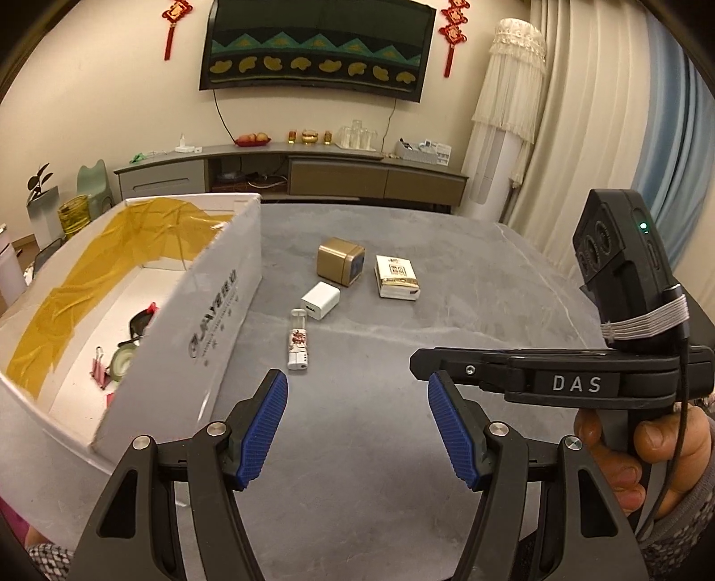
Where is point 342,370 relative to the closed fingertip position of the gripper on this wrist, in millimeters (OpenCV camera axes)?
(-15, 34, 140)

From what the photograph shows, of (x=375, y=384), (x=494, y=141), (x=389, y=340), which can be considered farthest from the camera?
(x=494, y=141)

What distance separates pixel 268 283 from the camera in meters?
0.362

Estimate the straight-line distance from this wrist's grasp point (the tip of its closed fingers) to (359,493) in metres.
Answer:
0.122

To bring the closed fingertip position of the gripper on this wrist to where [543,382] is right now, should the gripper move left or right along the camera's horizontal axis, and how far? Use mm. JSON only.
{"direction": "right", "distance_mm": 71}

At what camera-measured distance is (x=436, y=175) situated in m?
1.588

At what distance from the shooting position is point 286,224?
515 millimetres

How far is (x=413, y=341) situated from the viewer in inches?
12.47

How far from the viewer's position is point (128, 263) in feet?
1.005

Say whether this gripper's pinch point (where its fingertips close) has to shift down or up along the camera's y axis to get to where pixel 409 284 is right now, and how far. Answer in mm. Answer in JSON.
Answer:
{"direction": "up", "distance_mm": 59}

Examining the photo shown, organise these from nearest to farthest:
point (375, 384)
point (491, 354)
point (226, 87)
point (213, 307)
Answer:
point (491, 354) → point (213, 307) → point (375, 384) → point (226, 87)

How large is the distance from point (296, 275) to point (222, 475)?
344mm

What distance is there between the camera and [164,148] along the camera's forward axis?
50.45 inches

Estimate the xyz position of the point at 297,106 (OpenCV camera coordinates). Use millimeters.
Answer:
(-385, -1263, 1406)

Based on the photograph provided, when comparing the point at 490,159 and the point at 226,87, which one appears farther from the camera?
the point at 490,159

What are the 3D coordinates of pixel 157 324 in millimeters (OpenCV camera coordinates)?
(-114, 12, 126)

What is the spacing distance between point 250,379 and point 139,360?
14.5cm

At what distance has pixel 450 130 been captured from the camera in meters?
1.718

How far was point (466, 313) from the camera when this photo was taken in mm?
374

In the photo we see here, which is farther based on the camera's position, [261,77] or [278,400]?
[261,77]

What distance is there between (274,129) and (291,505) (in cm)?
189.8

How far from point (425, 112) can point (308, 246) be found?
1.812 m

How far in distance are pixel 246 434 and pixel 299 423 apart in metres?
0.160

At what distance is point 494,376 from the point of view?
11.1cm

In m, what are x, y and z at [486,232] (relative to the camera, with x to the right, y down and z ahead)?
(0.347, -0.189, 0.664)

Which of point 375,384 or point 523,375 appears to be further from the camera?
point 375,384

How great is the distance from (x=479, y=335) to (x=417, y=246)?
9.41 inches
